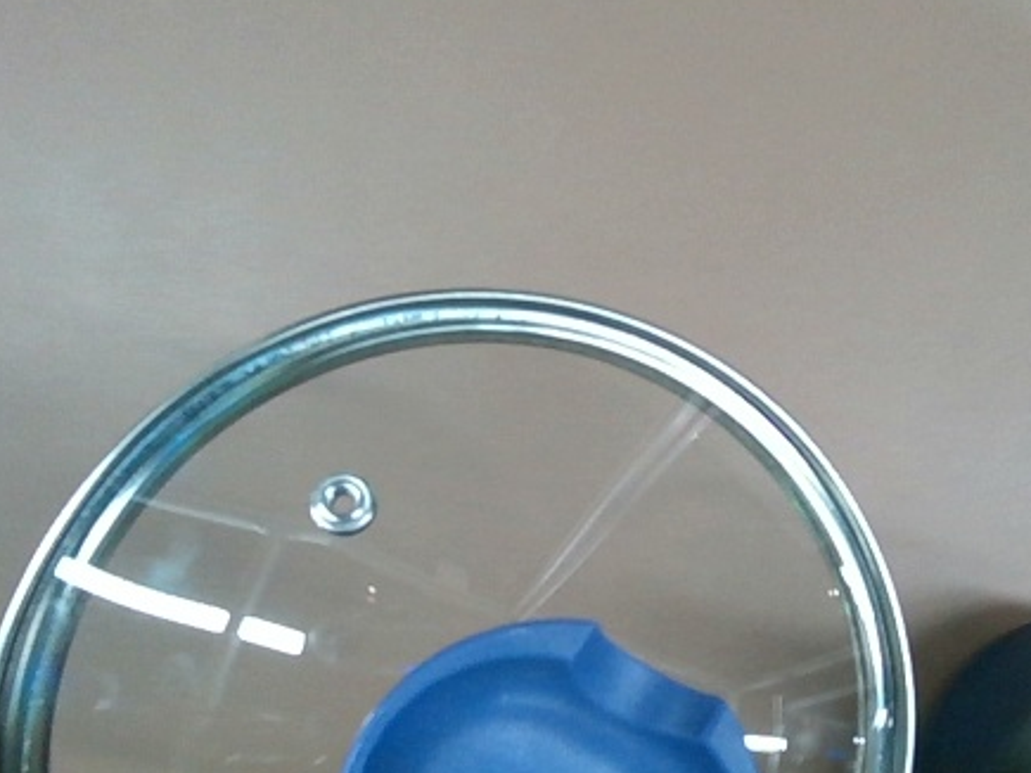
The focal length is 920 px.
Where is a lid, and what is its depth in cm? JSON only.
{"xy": [411, 475], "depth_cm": 40.3}
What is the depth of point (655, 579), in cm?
41.7
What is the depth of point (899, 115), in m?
0.417
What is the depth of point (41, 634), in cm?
17.6
